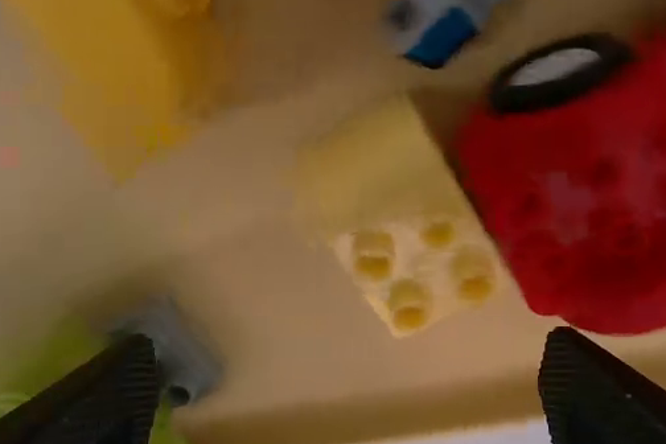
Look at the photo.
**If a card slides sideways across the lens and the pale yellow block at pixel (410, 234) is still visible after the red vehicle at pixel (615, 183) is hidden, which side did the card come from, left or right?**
Right

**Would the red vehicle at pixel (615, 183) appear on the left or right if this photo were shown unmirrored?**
Right

